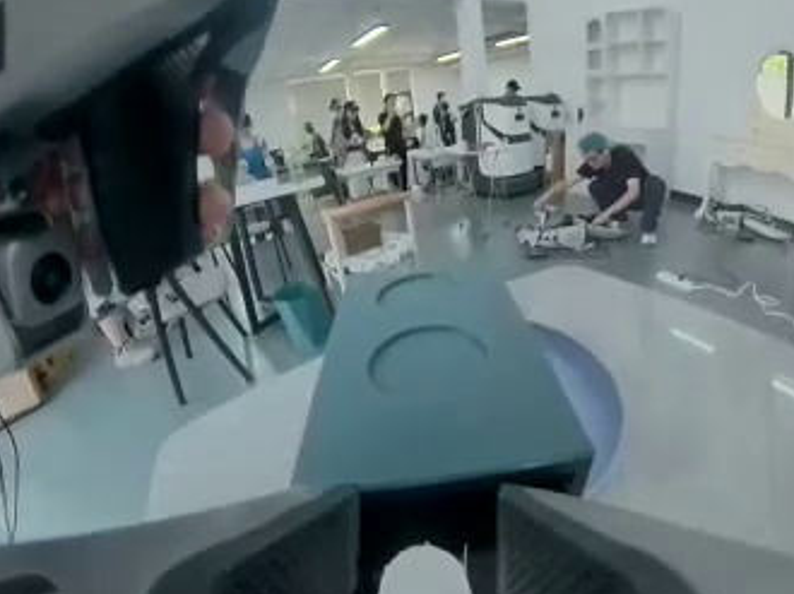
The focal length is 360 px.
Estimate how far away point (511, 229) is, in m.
3.191
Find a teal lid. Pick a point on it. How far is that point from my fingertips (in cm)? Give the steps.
Where the fingertips would meet: at (412, 484), depth ≈ 10.7 cm
Teal lid: at (443, 381), depth ≈ 21.8 cm
Ahead = object depth − fingertip depth = 21.8 − 10.7 = 11.1 cm
Right of the fingertips ≈ 1.3 cm
Down from the fingertips ≈ -1.2 cm
Total distance = √(ahead² + right² + down²) = √(11.1² + 1.3² + (-1.2)²) = 11.2 cm
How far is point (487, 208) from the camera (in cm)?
387.1
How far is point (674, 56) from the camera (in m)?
2.747
